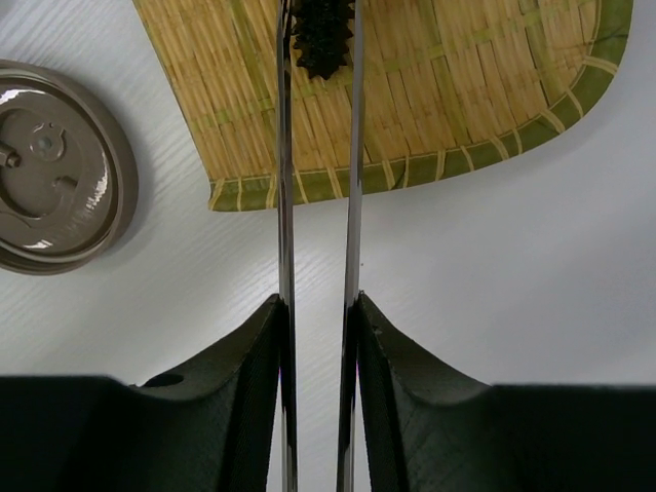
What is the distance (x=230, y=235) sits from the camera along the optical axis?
0.242 metres

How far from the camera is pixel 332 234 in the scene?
0.240m

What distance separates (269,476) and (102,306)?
215mm

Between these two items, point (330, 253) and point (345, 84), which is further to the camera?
point (330, 253)

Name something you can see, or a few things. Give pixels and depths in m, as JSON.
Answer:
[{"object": "yellow woven tray", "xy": [461, 92], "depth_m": 0.200}]

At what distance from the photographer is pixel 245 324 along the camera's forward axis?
11.5 centimetres

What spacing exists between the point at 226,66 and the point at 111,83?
0.073 m

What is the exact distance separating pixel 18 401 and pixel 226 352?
0.062 m

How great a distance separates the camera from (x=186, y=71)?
0.192m

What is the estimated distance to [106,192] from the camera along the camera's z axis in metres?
0.227

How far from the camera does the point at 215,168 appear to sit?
203 millimetres

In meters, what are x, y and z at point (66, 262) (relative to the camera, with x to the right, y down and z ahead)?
(-0.159, 0.010, 0.241)

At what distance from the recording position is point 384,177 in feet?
0.643

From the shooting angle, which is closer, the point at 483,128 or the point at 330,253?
the point at 483,128

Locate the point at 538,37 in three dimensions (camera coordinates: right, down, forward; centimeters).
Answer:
(9.9, -9.8, 18.8)

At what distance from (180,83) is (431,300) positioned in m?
0.185

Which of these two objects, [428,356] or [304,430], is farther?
[304,430]

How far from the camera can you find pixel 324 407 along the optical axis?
278 millimetres
